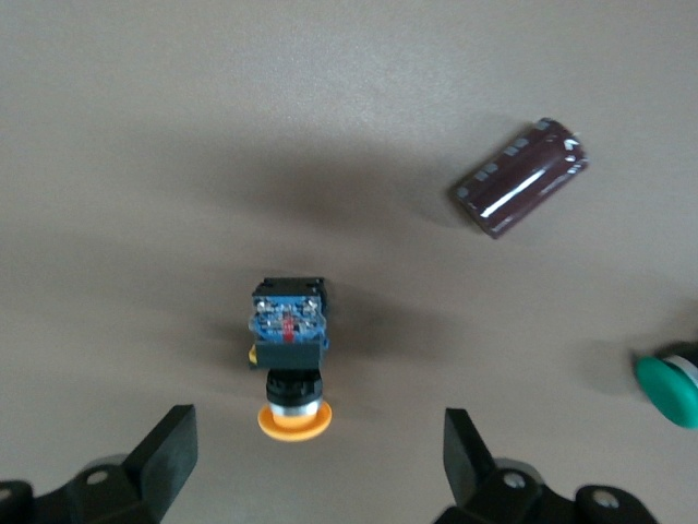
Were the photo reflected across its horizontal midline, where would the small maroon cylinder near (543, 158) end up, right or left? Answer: Right
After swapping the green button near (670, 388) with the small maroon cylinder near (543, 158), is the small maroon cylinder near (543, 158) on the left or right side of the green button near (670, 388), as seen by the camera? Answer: Right
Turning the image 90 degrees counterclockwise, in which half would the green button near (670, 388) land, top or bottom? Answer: Top
